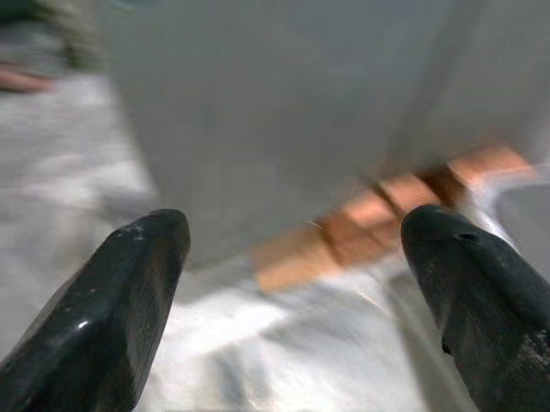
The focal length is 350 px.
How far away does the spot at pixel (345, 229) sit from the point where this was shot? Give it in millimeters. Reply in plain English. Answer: From where the picture was taken, the spot at pixel (345, 229) is about 782 millimeters away.
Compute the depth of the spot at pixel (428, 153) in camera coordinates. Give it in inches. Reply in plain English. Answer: Along the camera's viewing axis, the spot at pixel (428, 153) is 31.6 inches out.
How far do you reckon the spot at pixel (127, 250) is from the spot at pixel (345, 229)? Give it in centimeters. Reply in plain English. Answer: Taking depth into account, the spot at pixel (127, 250) and the spot at pixel (345, 229) are 73.9 centimeters apart.
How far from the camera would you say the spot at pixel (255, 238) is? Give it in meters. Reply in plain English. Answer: The z-distance from the camera to the spot at pixel (255, 238) is 0.804 meters.
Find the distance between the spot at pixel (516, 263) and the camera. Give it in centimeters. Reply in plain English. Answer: The distance from the camera to the spot at pixel (516, 263) is 6.5 centimeters.
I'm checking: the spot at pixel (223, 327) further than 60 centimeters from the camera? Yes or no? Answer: yes
